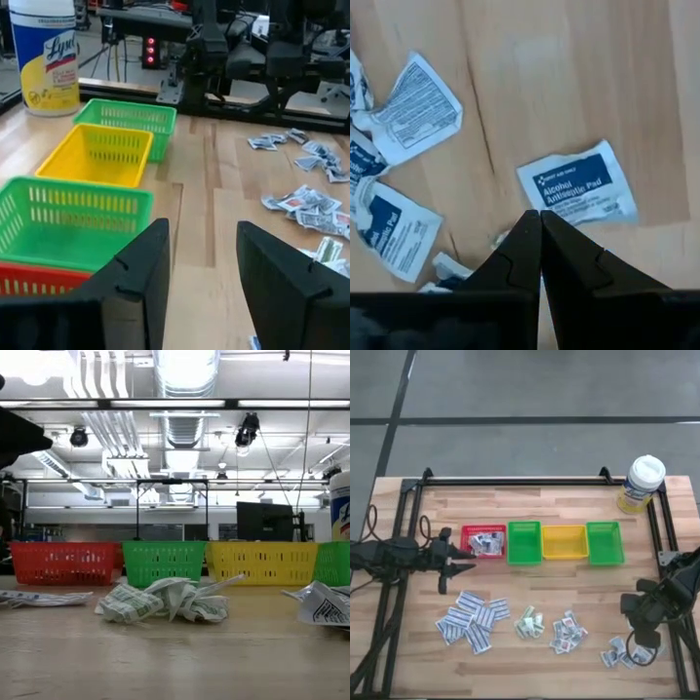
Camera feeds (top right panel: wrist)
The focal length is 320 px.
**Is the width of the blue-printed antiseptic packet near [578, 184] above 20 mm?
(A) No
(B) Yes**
(B) Yes

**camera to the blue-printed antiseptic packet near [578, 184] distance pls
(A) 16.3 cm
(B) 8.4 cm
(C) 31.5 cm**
(A) 16.3 cm

